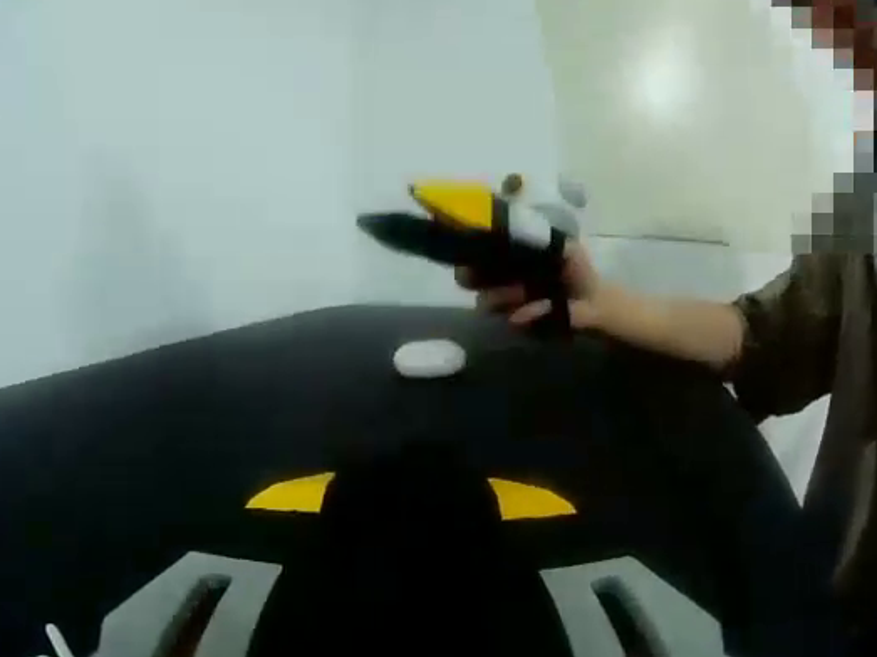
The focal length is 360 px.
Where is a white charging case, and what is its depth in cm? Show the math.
Position in the image: (430, 357)
Opposite edges: (393, 358), (467, 358)
Span in pixels = 467 − 393 = 74 px
Physical span ≈ 6.5 cm
Depth = focal length × physical span / span in pixels = 360 × 6.5 / 74 = 31.6 cm
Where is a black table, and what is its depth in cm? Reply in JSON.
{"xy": [166, 424], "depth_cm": 20.7}
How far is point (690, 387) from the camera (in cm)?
23.0
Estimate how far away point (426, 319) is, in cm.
60.0
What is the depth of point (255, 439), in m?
0.199
